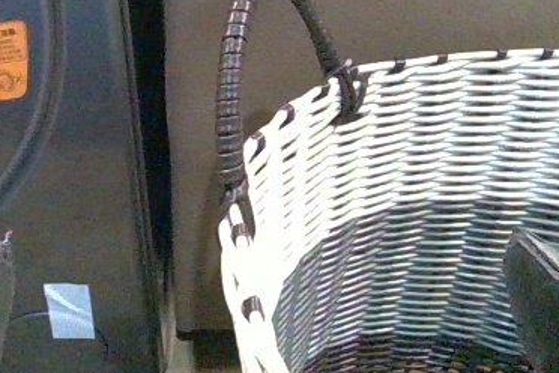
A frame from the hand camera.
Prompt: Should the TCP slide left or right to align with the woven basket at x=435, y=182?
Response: right

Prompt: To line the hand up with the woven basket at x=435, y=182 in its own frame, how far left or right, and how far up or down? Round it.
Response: right: 0.17 meters; down: 0.19 meters

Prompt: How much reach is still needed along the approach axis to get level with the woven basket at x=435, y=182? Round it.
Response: about 0.28 meters

